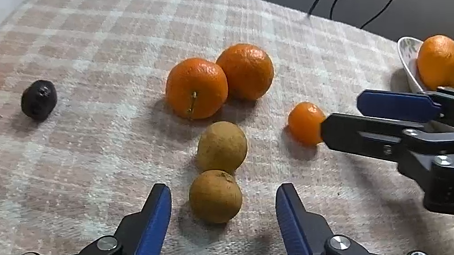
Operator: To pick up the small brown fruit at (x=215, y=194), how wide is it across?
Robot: 2.3 cm.
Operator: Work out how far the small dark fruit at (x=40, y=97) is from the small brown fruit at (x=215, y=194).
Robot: 11.5 cm.
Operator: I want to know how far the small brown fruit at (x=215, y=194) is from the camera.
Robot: 11.5 cm.
